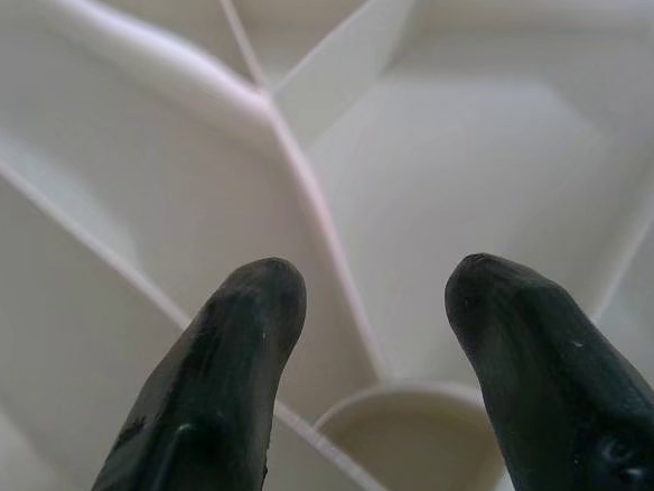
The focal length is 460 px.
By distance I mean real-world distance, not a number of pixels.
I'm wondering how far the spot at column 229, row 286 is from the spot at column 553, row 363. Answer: 5.5 centimetres.
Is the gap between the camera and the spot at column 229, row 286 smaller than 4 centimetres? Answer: Nope.
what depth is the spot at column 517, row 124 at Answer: 17.6 centimetres.
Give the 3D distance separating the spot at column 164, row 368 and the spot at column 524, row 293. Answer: 5.7 centimetres.
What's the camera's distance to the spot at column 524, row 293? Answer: 7.3 centimetres.
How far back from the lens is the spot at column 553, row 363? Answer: 6.3 centimetres.
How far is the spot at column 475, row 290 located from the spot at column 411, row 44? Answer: 16.3 centimetres.
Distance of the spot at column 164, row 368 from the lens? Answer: 6.6 centimetres.
